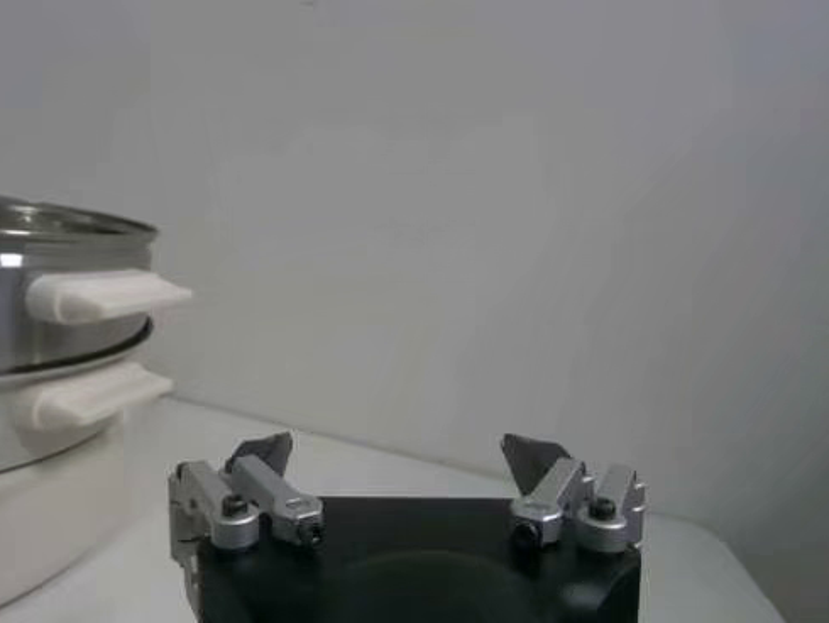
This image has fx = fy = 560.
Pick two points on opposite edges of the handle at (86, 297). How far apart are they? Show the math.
Actual span ≈ 9.2 cm
Endpoints: (26, 300), (190, 293)
Span in the image = √((190 - 26)² + (300 - 293)²) = 164 px
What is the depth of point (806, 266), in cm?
50.6
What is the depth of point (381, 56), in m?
0.57
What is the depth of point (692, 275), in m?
0.53
